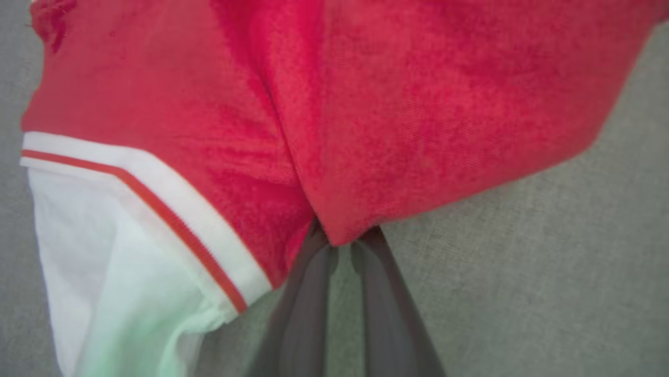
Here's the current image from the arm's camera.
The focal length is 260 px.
Checking: how far is the spot at pixel (445, 289) from the spot at pixel (566, 280)? Measure in centimeters. No need to be exact.
5
For this image, is the spot at pixel (503, 324) less than 5 centimeters away from the camera? Yes or no?
No
From this vantage point, how far off is the spot at pixel (566, 280)? Measure in centimeters. No need to be exact.
10
Estimate depth: the spot at pixel (445, 289). Measure in centimeters. No need to be exact.
10
I want to know how far the spot at pixel (612, 239) is from the camera. Measure in centimeters. No need to be exact.
10
